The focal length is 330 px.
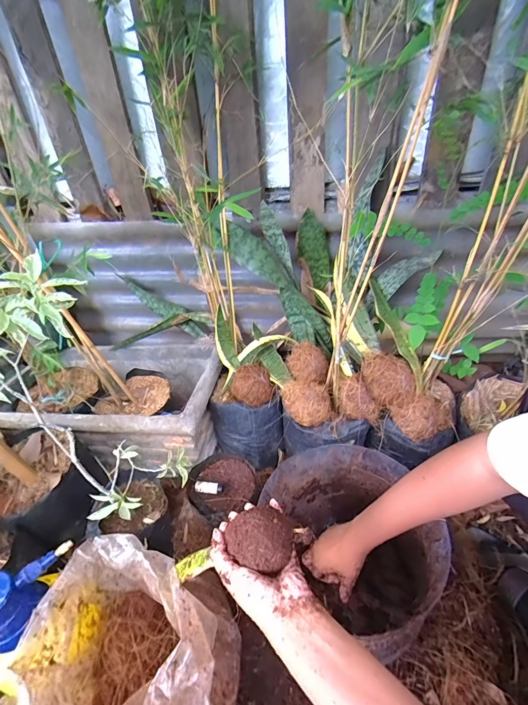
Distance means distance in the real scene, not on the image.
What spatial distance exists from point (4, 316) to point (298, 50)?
644mm

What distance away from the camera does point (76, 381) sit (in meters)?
0.881

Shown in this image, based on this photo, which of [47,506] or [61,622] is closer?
[61,622]

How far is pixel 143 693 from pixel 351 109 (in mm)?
707

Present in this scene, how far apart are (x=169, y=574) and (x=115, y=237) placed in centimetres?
75.9

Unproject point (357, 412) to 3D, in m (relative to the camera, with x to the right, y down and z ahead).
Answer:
(0.182, 0.117, 0.648)

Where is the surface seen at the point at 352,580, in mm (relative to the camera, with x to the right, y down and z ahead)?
(134, 342, 500)

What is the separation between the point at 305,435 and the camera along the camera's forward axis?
2.191 ft

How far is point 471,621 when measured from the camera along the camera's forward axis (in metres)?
0.517

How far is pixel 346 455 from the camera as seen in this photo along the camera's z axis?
0.556 m

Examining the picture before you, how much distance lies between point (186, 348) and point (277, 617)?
67.3cm

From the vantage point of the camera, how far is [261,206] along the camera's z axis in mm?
659

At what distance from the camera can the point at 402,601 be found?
0.537 m

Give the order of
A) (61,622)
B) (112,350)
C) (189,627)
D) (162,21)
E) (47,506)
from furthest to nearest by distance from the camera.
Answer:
(112,350) → (47,506) → (162,21) → (61,622) → (189,627)

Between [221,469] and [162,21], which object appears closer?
[162,21]

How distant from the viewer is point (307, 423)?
0.654 metres

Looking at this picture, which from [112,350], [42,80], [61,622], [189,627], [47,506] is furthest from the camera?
[112,350]

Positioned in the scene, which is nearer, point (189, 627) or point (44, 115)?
point (189, 627)

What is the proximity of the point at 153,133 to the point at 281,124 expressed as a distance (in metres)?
0.266

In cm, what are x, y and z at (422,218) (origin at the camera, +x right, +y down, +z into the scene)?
(34.6, -29.3, 72.5)

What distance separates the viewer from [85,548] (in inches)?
17.73

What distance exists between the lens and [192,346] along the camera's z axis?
88.6cm

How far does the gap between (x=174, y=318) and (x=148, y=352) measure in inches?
4.94
